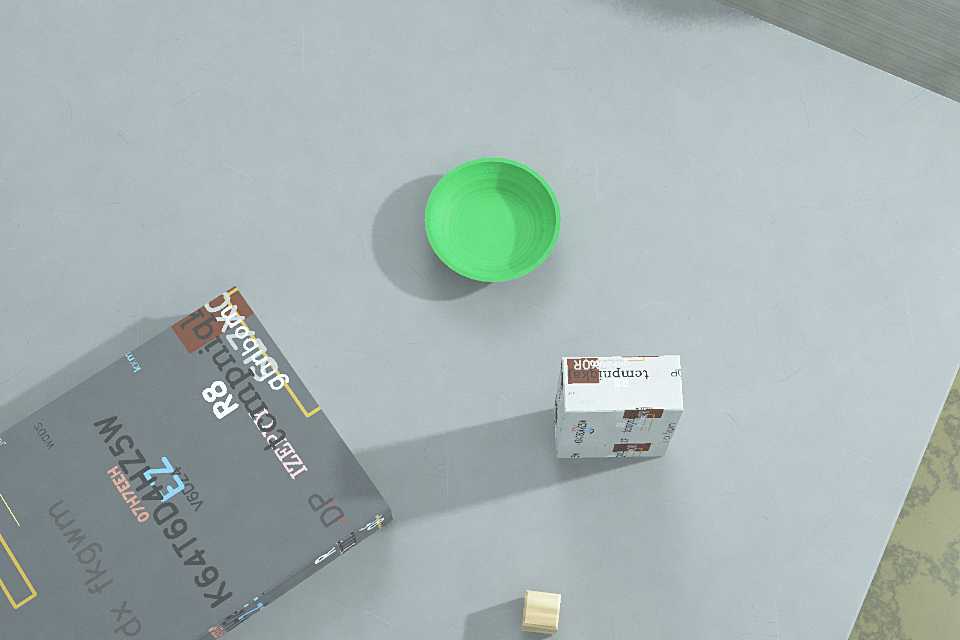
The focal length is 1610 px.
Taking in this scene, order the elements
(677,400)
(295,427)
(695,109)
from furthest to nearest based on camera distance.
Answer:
(695,109) > (295,427) > (677,400)

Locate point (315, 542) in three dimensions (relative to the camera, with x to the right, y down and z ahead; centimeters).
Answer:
(-9.5, 12.8, 92.7)

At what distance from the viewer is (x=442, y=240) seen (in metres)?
1.014

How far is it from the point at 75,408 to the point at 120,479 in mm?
53

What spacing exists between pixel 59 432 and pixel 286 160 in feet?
0.755

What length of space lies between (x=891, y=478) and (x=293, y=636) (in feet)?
1.214

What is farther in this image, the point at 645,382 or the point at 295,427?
the point at 295,427

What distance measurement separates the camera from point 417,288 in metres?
1.014

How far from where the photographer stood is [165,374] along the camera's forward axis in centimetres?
96.2

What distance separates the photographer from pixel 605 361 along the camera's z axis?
35.27 inches

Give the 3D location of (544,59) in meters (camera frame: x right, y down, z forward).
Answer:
(0.043, -0.174, 1.071)

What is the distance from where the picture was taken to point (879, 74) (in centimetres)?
106.8

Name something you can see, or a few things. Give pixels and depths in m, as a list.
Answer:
- box [617,406]: 0.887 m

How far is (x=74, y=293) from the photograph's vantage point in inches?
39.82

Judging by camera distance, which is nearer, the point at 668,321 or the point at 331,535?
the point at 331,535

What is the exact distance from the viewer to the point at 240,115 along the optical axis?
41.55 inches

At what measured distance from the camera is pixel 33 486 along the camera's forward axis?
3.077ft

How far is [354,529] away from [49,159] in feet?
1.071
